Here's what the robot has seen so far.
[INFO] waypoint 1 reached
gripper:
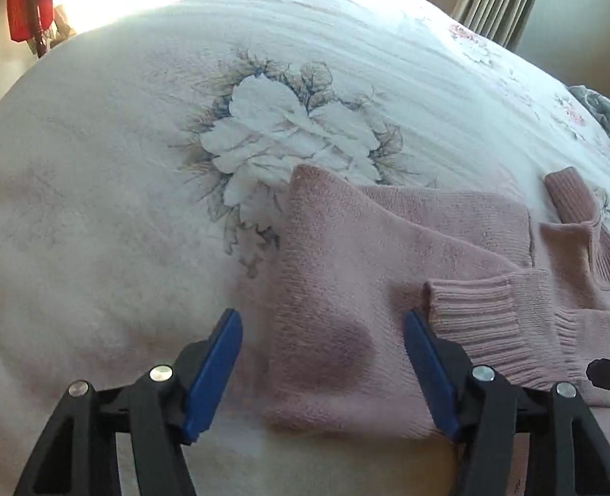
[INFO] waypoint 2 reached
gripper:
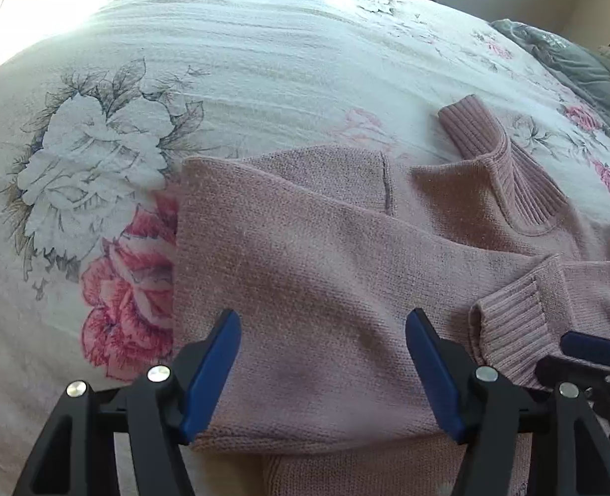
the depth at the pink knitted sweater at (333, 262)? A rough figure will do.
15 cm
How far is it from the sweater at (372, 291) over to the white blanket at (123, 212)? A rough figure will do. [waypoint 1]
15 cm
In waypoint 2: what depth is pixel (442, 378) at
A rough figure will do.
8 cm
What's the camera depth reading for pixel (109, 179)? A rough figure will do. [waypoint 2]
16 cm
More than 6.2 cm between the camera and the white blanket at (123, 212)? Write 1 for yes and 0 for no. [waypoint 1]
1
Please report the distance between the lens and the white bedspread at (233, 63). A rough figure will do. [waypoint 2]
24 cm
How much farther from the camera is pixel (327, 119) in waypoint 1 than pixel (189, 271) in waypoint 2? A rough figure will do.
9 cm
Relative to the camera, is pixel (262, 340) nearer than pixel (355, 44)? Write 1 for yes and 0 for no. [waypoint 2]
1
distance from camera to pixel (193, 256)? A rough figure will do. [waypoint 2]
14 cm
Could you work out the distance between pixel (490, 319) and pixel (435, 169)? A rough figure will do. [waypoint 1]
13 cm
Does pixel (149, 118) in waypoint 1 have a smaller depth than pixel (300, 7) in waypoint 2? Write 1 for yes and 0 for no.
1
